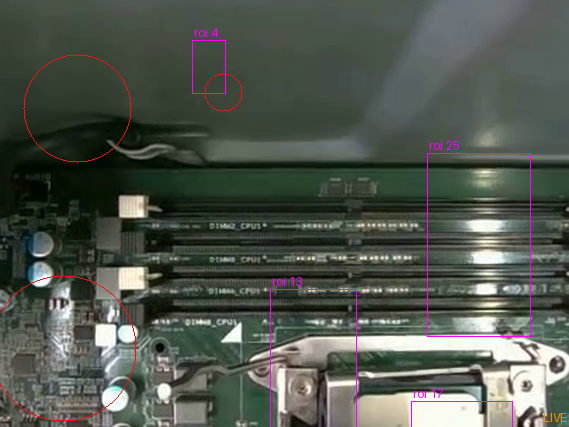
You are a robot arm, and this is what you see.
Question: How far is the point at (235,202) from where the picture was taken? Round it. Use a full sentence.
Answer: The estimated depth of the point at (235,202) from the camera is 0.18 metres.

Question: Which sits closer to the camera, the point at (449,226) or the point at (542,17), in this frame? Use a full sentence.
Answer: Comparing the point at (449,226) with the point at (542,17), the nearer to the camera is the point at (542,17).

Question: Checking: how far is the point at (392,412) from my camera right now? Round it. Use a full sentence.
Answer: In camera coordinates, the point at (392,412) has a depth of 0.16 metres.

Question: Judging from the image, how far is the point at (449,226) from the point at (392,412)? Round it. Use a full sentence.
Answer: The estimated distance from the point at (392,412) to the point at (449,226) is 0.06 metres.

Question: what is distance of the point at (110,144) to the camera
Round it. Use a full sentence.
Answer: The point at (110,144) appears at a camera distance of 0.15 metres.

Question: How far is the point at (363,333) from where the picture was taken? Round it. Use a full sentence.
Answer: The estimated depth of the point at (363,333) from the camera is 0.17 metres.

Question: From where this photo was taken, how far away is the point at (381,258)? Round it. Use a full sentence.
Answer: The depth of the point at (381,258) is 0.17 metres.

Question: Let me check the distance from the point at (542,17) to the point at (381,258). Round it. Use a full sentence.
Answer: The 3D distance between the point at (542,17) and the point at (381,258) comes to 0.11 metres.

